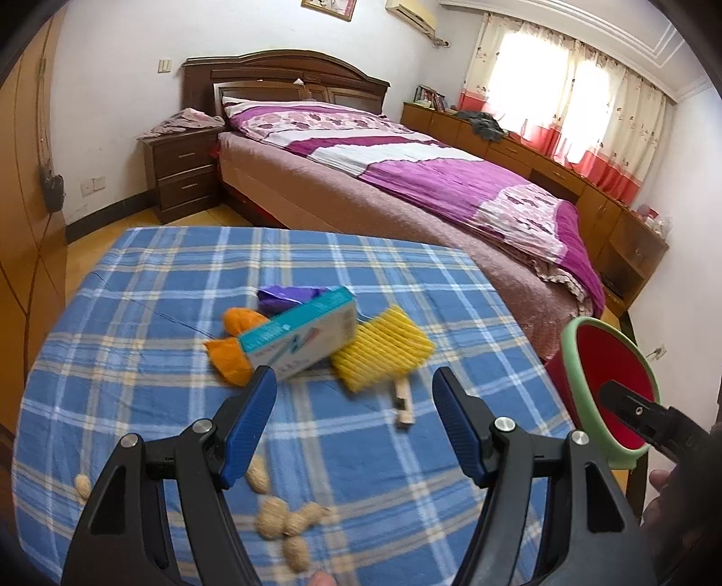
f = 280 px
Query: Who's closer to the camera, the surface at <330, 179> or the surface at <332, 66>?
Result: surface at <330, 179>
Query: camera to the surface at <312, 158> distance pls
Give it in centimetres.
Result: 102.3
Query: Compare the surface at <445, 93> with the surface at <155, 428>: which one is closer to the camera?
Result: surface at <155, 428>
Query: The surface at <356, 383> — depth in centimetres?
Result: 21.0
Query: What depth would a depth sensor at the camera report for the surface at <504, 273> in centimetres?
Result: 66.6
